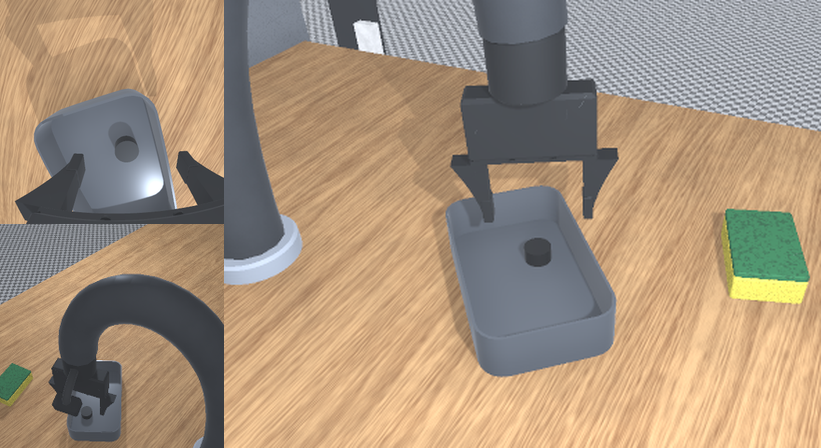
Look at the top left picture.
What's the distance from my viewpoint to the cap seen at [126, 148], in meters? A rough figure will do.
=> about 0.16 meters
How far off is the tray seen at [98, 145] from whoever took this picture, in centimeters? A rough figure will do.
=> about 18 centimeters
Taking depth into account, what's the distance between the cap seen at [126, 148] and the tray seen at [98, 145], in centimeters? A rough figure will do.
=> about 3 centimeters
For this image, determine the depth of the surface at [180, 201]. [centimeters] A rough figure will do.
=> about 20 centimeters
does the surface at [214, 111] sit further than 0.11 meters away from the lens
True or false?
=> true
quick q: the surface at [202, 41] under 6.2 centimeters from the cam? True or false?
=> false
